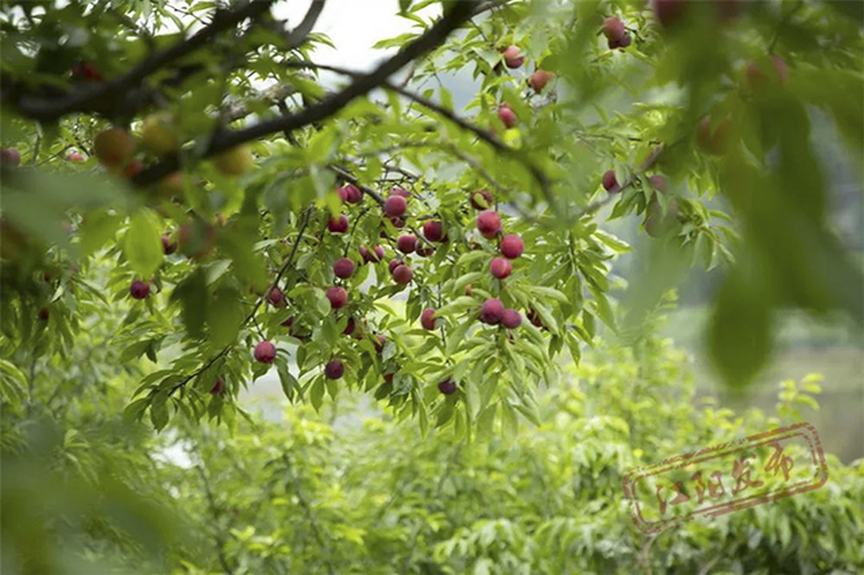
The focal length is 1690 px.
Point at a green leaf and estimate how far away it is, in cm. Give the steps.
Position in the image: (143, 244)
Edges: (143, 209), (145, 277)
Size in pixels = sqrt((145 - 143)^2 + (277 - 209)^2) = 68 px
Actual size ≈ 7.0 cm
Depth = focal length * actual size / size in pixels = 1690 * 7.0 / 68 = 174.0 cm
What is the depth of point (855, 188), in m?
1.353
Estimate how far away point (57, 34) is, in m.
1.788
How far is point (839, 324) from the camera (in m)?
1.213
